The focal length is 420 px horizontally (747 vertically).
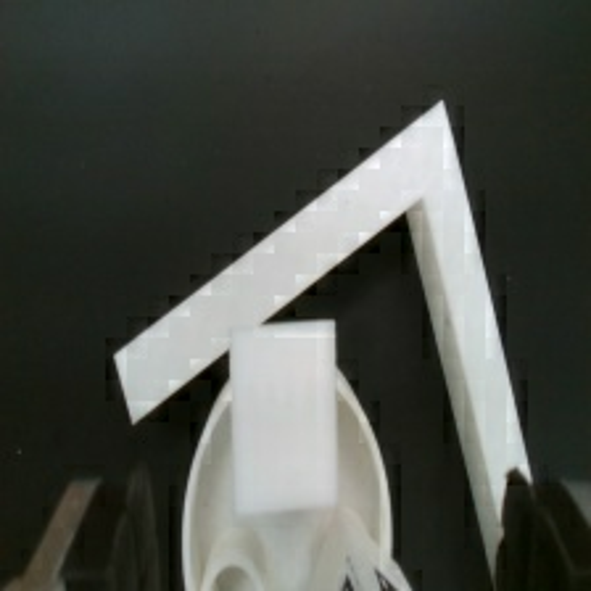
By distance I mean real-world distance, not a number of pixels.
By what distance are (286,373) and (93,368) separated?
136 mm

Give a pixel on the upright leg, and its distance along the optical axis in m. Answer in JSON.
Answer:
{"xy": [283, 410], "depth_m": 0.140}

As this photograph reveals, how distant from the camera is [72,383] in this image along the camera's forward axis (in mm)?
224

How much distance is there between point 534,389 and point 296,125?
0.529 feet

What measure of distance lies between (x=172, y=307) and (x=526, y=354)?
0.659ft

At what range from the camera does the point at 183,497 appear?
0.754 ft

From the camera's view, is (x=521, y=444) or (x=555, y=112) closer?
(x=521, y=444)

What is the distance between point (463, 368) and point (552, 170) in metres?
0.09

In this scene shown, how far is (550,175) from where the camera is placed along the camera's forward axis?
0.24 m

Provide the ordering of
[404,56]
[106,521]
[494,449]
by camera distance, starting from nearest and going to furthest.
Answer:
[106,521], [494,449], [404,56]

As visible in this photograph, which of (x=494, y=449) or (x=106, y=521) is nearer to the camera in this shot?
(x=106, y=521)

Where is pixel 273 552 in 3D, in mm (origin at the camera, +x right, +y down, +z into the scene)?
(-14, 80, 227)

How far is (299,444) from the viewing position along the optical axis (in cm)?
14.1

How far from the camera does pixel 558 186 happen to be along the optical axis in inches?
9.45

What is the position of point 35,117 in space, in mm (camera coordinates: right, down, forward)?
(-138, -51, 219)

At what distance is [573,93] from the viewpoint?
0.24 metres

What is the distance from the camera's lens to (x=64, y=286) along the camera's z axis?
8.76 inches

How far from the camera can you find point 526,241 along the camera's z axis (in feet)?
0.79
